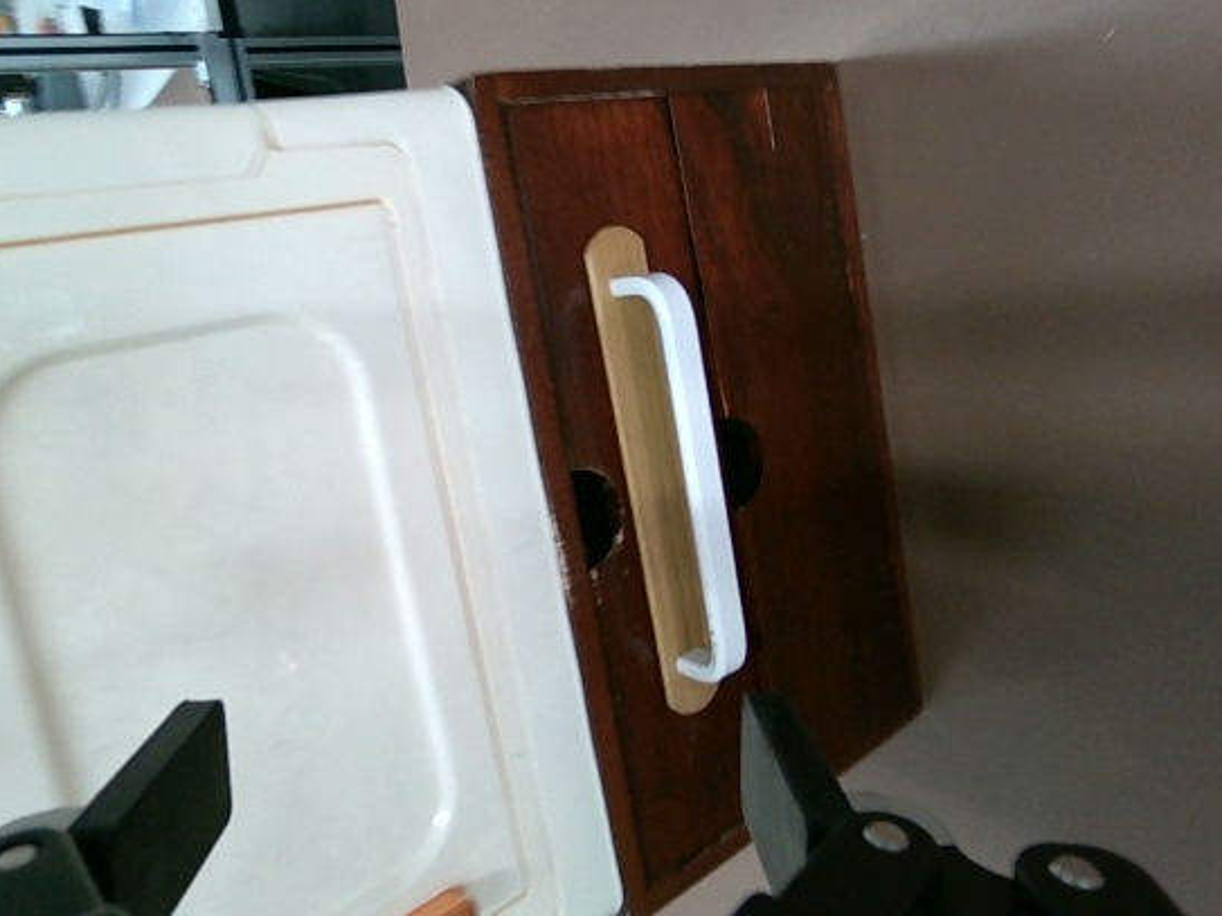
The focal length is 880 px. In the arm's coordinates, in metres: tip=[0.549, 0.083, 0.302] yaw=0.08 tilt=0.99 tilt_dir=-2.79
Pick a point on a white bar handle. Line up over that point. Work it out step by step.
White bar handle: at (701, 491)
Where the gripper would land: (1177, 344)
Offset right in the picture: about -0.091 m
Offset up in the picture: about -0.052 m
Picture right, in the arm's axes = (cos(yaw), sin(yaw)) = (cos(0.08), sin(0.08)) = (0.997, 0.080)
Picture up, in the arm's axes = (-sin(yaw), cos(yaw)) = (-0.080, 0.997)
Move = offset right * picture right + offset up * picture up = -0.091 * (0.997, 0.080) + (-0.052) * (-0.080, 0.997) = (-0.087, -0.059) m
New position = tip + move = (0.549, 0.083) + (-0.087, -0.059) = (0.462, 0.024) m
Distance to move = sqrt((-0.087)^2 + (-0.059)^2) = 0.105 m
Lined up before moving (within 0.02 m)? 0.105 >= 0.02, so no
